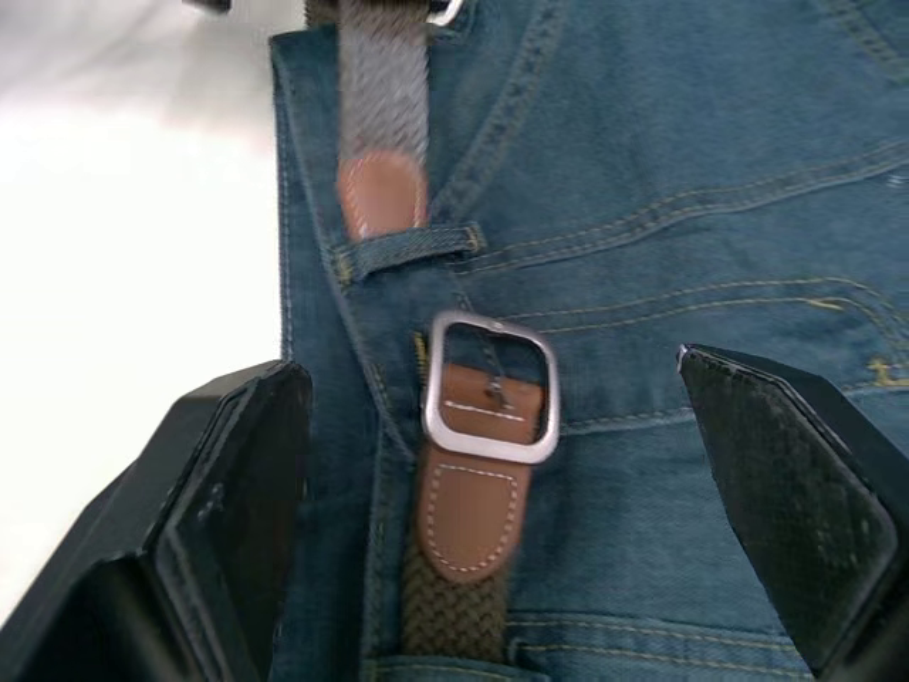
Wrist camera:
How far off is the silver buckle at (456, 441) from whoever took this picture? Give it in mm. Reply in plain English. The silver buckle at (456, 441) sits about 131 millimetres away.
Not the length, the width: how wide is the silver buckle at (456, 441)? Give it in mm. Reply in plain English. Roughly 33 millimetres.
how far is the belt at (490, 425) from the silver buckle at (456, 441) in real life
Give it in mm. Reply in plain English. roughly 9 millimetres
